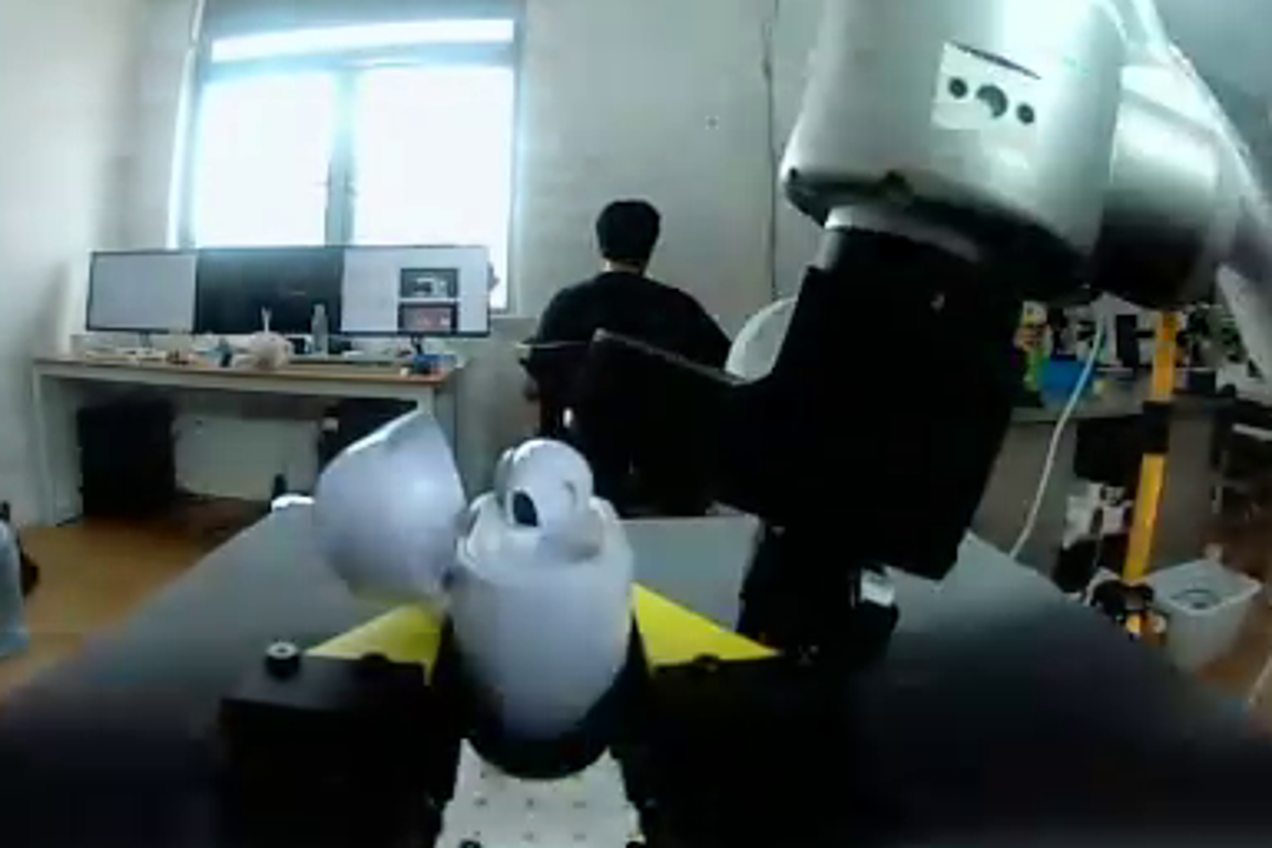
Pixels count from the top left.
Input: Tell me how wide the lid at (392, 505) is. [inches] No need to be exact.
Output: 1 in, roughly.
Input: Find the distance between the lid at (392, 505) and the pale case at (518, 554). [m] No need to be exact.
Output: Around 0.02 m, point to point.
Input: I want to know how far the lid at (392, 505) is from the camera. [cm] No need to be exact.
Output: The depth is 10 cm.
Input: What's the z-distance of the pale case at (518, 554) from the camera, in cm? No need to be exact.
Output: Somewhere near 9 cm.
